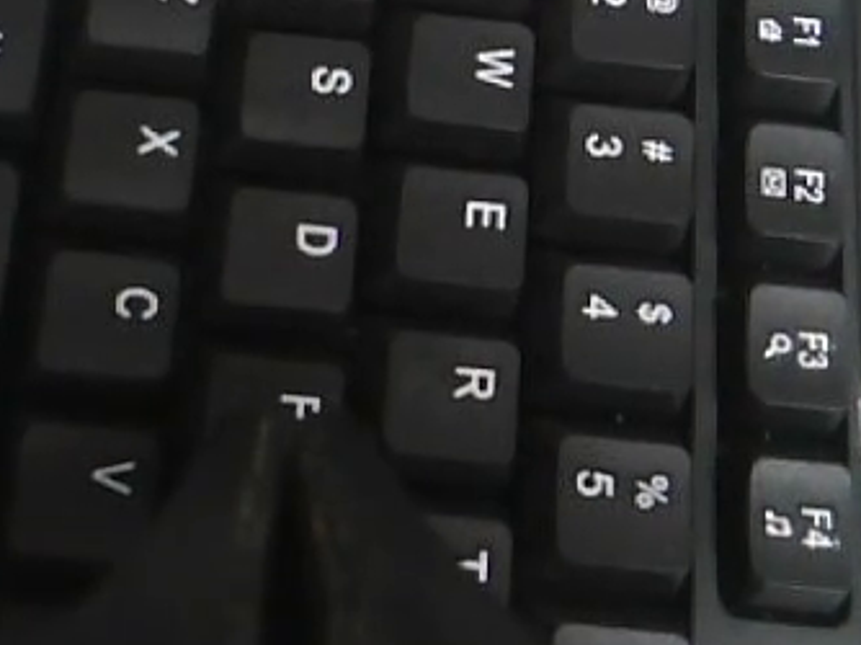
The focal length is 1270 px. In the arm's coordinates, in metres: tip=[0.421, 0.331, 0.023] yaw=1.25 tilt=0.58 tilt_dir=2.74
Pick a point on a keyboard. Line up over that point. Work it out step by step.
Keyboard: at (411, 37)
Spot straight below the gripper: (272, 565)
Error right in the picture ~ 0.016 m
Error up in the picture ~ 0.061 m
Picture right, in the arm's axes = (cos(yaw), sin(yaw)) = (cos(1.25), sin(1.25)) = (0.315, 0.949)
Picture up, in the arm's axes = (-sin(yaw), cos(yaw)) = (-0.949, 0.315)
Move = error right * picture right + error up * picture up = 0.016 * (0.315, 0.949) + 0.061 * (-0.949, 0.315) = (-0.053, 0.034) m
New position = tip + move = (0.421, 0.331) + (-0.053, 0.034) = (0.368, 0.365) m
Distance to move = sqrt((-0.053)**2 + 0.034**2) = 0.063 m
Lined up to begin with (within 0.02 m)? 0.063 >= 0.02, so no
